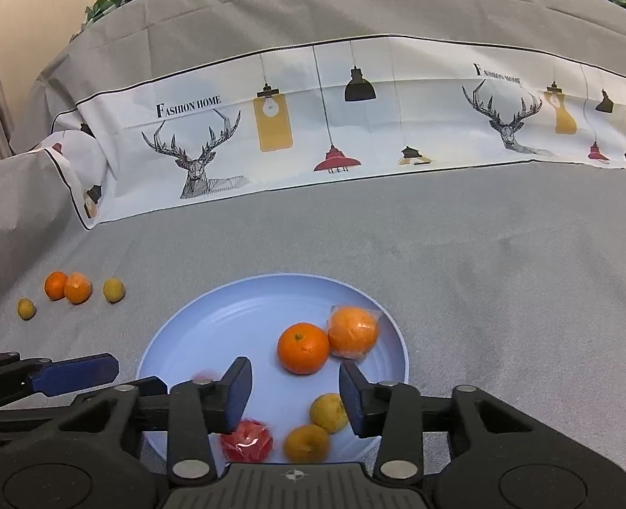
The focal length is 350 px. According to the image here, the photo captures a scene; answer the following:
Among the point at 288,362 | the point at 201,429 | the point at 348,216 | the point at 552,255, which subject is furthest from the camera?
the point at 348,216

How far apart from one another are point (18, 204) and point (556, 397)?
2.124 ft

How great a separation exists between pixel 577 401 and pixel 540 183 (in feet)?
1.384

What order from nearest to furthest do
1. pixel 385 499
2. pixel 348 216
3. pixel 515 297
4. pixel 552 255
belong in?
pixel 385 499 < pixel 515 297 < pixel 552 255 < pixel 348 216

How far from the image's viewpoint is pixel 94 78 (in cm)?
55.9

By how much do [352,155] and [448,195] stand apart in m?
0.205

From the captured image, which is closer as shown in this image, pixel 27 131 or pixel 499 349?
pixel 499 349

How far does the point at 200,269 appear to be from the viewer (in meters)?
0.392

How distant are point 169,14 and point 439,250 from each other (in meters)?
0.668

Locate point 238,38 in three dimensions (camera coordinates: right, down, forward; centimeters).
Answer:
(-13.4, -41.4, 57.2)

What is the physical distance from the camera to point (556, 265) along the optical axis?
317 mm

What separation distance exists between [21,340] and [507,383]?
0.505 meters

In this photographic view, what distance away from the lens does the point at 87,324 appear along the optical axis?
1.074ft

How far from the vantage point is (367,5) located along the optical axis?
0.545 metres

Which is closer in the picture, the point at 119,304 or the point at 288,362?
the point at 288,362

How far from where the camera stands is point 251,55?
0.585 metres

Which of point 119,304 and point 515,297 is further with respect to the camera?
point 119,304

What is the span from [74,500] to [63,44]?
1096 millimetres

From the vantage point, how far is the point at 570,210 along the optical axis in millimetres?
415

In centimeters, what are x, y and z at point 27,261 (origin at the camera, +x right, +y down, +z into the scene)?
(-41.3, 0.0, 39.0)

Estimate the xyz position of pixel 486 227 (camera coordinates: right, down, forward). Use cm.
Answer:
(21.2, -3.7, 39.4)

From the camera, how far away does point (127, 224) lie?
53.0cm

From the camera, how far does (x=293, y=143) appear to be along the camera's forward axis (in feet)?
2.076
